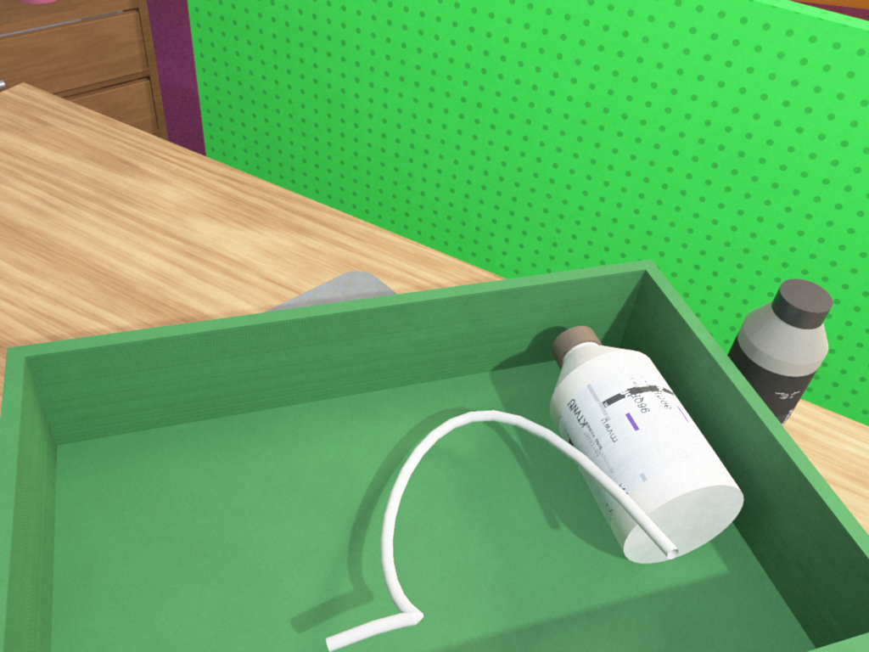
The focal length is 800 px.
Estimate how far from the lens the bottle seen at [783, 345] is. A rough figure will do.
46 cm
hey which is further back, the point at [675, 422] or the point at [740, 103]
the point at [740, 103]
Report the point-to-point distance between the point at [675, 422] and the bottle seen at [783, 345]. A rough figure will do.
9 cm
